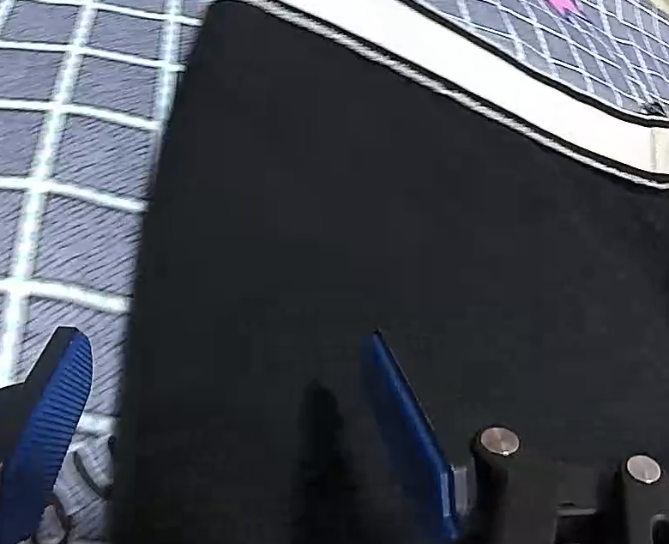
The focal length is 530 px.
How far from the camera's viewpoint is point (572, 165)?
248 mm

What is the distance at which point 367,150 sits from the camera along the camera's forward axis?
19.4 centimetres

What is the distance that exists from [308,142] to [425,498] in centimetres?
13.5

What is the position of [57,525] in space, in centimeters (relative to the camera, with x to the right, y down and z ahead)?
(-7.0, 7.2, 11.8)

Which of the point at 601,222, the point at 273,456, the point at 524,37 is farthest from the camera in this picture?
the point at 524,37

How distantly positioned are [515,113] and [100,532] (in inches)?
9.57

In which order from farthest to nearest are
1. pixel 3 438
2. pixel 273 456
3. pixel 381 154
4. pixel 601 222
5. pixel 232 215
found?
pixel 601 222 → pixel 381 154 → pixel 232 215 → pixel 273 456 → pixel 3 438

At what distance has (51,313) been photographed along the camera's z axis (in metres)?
0.141

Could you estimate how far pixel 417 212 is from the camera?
0.192m

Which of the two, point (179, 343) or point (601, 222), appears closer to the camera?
point (179, 343)

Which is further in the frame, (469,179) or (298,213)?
(469,179)

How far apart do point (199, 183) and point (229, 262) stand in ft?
0.098

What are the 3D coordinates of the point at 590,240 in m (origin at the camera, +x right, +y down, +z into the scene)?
(0.123, -0.011, 0.231)

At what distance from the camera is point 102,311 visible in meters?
0.149

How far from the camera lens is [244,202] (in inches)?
6.48

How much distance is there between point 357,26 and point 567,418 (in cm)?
18.1

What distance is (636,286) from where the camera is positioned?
0.768ft

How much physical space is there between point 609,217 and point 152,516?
0.240 meters

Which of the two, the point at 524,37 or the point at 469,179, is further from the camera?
the point at 524,37

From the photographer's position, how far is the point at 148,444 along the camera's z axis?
12.6cm

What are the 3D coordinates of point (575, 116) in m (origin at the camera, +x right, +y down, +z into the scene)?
(0.135, -0.078, 0.260)

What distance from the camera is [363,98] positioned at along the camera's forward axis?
204 millimetres

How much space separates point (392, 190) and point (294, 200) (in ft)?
0.130
